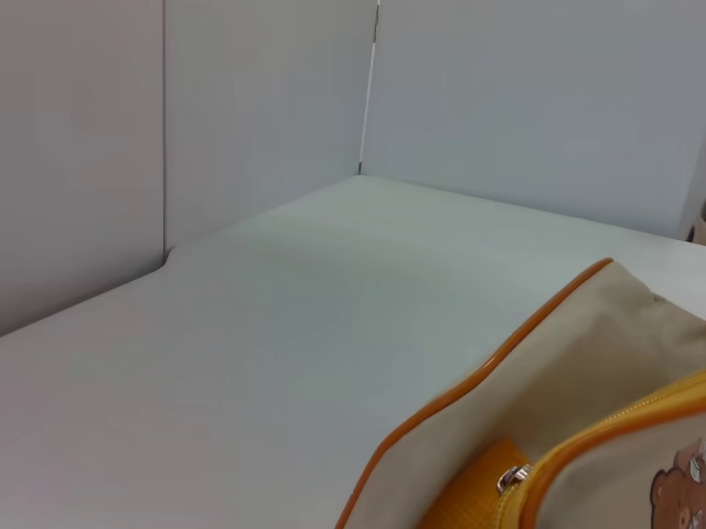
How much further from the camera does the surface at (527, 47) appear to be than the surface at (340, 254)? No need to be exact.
15cm.
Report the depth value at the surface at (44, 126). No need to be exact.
44cm.
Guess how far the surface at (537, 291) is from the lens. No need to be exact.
60cm.
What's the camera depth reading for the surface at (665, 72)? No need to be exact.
73cm.
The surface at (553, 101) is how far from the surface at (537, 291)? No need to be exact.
30cm.
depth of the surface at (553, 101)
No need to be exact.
79cm.
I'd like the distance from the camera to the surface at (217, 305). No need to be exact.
51cm.
